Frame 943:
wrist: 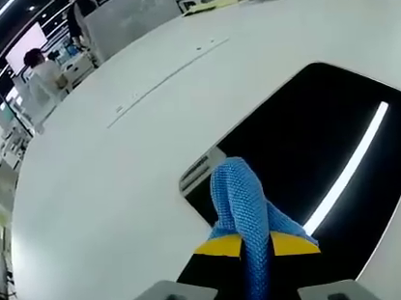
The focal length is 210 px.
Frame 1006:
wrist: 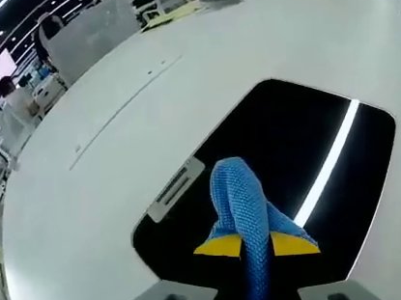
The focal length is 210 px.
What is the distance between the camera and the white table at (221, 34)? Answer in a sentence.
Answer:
The distance between the lens and the white table at (221, 34) is 0.382 m.
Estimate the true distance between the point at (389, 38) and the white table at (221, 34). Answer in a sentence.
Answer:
The vector from the point at (389, 38) to the white table at (221, 34) has a length of 0.338 m.
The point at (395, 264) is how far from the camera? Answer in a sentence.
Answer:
The point at (395, 264) appears at a camera distance of 0.071 m.
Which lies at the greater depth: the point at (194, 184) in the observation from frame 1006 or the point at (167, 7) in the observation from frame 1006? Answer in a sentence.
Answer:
When the point at (194, 184) in the observation from frame 1006 and the point at (167, 7) in the observation from frame 1006 are compared by camera distance, the farther is the point at (167, 7) in the observation from frame 1006.
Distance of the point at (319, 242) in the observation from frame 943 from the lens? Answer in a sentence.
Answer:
The point at (319, 242) in the observation from frame 943 lies at roughly 0.105 m from the camera.
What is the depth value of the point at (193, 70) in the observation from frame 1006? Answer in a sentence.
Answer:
Seen from the camera, the point at (193, 70) in the observation from frame 1006 lies at a depth of 0.311 m.
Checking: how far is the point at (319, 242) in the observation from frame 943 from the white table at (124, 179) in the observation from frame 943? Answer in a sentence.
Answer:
The distance from the point at (319, 242) in the observation from frame 943 to the white table at (124, 179) in the observation from frame 943 is 0.209 m.
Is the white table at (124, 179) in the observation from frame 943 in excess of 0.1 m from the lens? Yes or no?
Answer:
Yes
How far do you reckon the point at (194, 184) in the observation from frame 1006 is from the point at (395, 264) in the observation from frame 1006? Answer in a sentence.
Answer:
The straight-line distance between the point at (194, 184) in the observation from frame 1006 and the point at (395, 264) in the observation from frame 1006 is 0.171 m.
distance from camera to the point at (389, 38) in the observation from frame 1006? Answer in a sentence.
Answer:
The distance from the camera to the point at (389, 38) in the observation from frame 1006 is 0.192 m.
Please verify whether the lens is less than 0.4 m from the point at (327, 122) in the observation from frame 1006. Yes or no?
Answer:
Yes
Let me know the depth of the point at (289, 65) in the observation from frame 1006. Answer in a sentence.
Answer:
The camera is separated from the point at (289, 65) in the observation from frame 1006 by 0.230 m.
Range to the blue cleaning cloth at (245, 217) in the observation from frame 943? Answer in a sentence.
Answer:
The blue cleaning cloth at (245, 217) in the observation from frame 943 sits 0.106 m from the camera.
